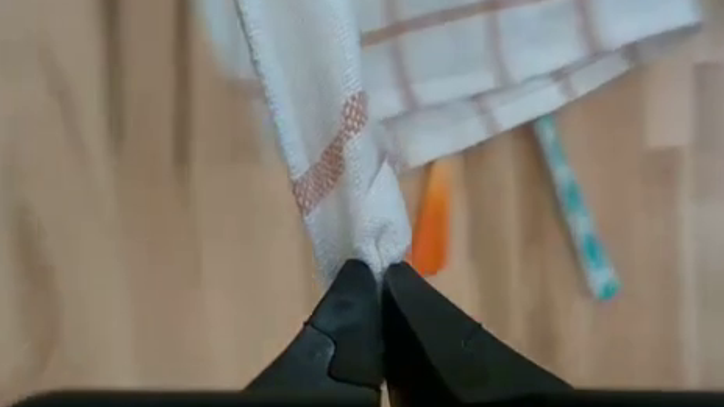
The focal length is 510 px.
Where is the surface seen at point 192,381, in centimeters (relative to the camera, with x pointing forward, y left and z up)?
(24.4, 8.3, -8.7)

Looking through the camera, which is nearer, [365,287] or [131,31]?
[365,287]

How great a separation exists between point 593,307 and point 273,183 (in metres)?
0.194

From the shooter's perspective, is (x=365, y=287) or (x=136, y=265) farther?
(x=136, y=265)

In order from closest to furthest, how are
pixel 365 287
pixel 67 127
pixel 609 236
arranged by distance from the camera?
pixel 365 287 → pixel 67 127 → pixel 609 236

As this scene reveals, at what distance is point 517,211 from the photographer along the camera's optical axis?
11.06 inches

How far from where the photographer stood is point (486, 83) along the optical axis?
0.266 metres

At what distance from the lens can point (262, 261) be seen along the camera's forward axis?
24.9 cm

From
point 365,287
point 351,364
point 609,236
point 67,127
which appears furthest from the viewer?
point 609,236

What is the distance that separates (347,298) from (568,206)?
0.239 m

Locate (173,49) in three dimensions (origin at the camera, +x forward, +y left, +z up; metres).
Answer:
(0.229, 0.087, 0.072)

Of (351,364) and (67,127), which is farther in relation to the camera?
(67,127)

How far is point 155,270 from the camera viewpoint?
23.6 centimetres

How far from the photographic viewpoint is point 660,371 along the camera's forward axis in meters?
0.310

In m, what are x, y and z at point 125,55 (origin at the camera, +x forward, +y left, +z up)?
(0.223, 0.107, 0.067)

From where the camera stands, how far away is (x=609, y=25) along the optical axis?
11.37 inches

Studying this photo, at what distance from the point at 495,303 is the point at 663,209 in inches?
4.63

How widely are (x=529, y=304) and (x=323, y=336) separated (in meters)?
0.239

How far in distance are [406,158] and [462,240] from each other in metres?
0.055

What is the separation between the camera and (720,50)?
12.35 inches

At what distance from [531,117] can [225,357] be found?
0.662 feet

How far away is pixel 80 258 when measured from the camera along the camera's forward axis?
0.731 feet

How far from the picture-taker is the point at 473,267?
28.0 centimetres
